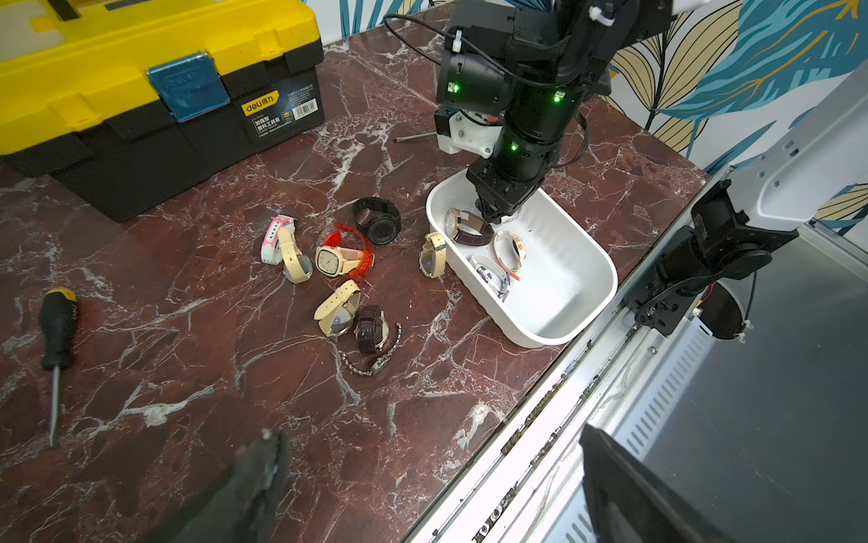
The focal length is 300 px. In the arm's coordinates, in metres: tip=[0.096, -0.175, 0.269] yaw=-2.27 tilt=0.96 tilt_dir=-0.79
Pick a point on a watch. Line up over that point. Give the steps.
Watch: pixel (469, 230)
Where the gripper would land: (402, 440)
Error right in the image ≈ 0.089 m
Error up in the image ≈ 0.263 m
Image right, in the arm's axes = (cos(yaw), sin(yaw)) = (cos(-2.27), sin(-2.27)) = (-0.644, -0.765)
Image up, in the arm's axes = (-sin(yaw), cos(yaw)) = (0.765, -0.644)
Move = error right · image right + error up · image up = 0.089 · (-0.644, -0.765) + 0.263 · (0.765, -0.644) = (0.144, -0.237) m
Goal = tip + move = (0.096, -0.175) + (0.144, -0.237) = (0.240, -0.412) m
Length of the move = √(0.144² + (-0.237)²) = 0.277 m
Lined up already (within 0.02 m)? 0.277 ≥ 0.02, so no
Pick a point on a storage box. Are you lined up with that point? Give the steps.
Storage box: pixel (606, 282)
Where the gripper would land: (402, 440)
Error right in the image ≈ 0.249 m
Error up in the image ≈ 0.167 m
Image right, in the arm's axes = (cos(yaw), sin(yaw)) = (cos(-2.27), sin(-2.27)) = (-0.644, -0.765)
Image up, in the arm's axes = (-sin(yaw), cos(yaw)) = (0.765, -0.644)
Move = error right · image right + error up · image up = 0.249 · (-0.644, -0.765) + 0.167 · (0.765, -0.644) = (-0.033, -0.298) m
Goal = tip + move = (0.096, -0.175) + (-0.033, -0.298) = (0.063, -0.473) m
Length of the move = √((-0.033)² + (-0.298)²) = 0.300 m
Lined up (within 0.02 m)? 0.300 ≥ 0.02, so no
